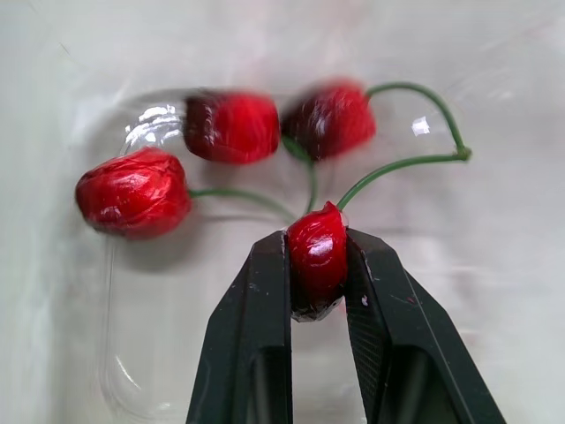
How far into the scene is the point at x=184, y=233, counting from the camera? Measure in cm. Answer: 12.7 cm
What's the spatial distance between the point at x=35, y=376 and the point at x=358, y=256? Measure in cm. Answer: 11.6 cm
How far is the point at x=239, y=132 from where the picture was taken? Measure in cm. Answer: 11.2 cm
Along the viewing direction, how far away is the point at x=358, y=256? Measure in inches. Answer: 3.1 in
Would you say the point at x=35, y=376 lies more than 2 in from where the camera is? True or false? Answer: true
